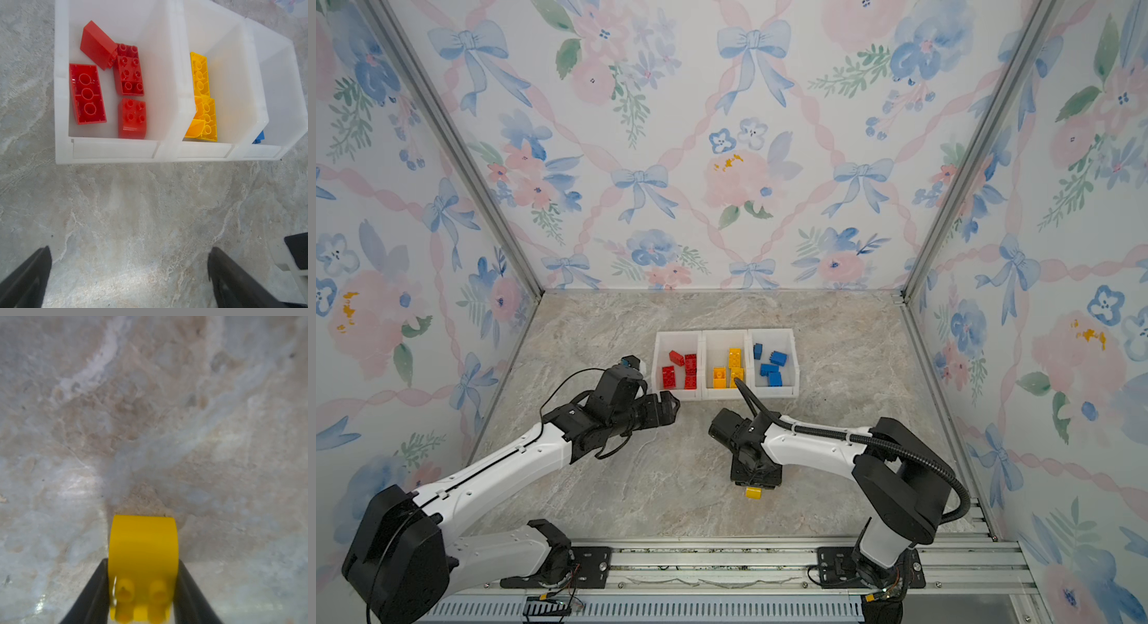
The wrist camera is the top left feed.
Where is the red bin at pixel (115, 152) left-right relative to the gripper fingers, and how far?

left: 0.012 m

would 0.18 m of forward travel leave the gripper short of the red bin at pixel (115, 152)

no

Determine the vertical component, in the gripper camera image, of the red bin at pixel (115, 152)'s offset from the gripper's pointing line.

up: 0.012 m

